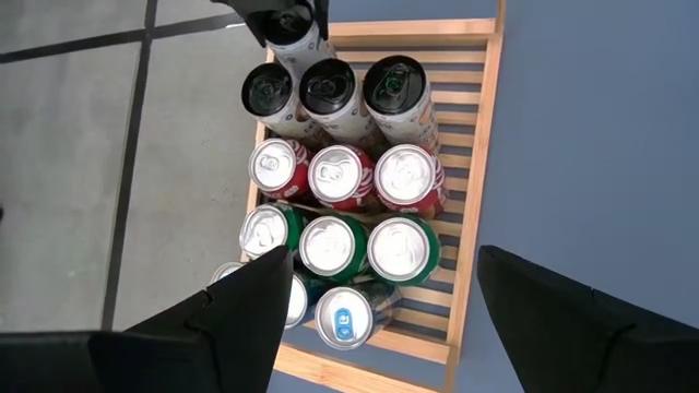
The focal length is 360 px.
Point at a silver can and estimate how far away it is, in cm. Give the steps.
Position in the image: (355, 307)
Edges: (338, 287), (374, 332)
Span in the image = sqrt((374 - 338)^2 + (332 - 287)^2) = 58 px
Real span ≈ 4.6 cm
Depth = focal length * real span / span in the image = 360 * 4.6 / 58 = 28.6 cm
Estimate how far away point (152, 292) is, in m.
1.40
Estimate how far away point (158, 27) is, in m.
1.62
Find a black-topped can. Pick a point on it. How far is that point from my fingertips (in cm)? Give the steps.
Where the fingertips would meet: pixel (385, 262), depth ≈ 11.0 cm
Black-topped can: pixel (268, 93), depth ≈ 33.7 cm
Forward = object depth - fingertip depth = 33.7 - 11.0 = 22.7 cm
Right of the fingertips ≈ -9.0 cm
Down from the fingertips ≈ -12.1 cm
Total distance = sqrt(forward^2 + right^2 + down^2) = sqrt(22.7^2 + (-9.0)^2 + (-12.1)^2) = 27.3 cm
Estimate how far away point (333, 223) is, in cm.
32.2
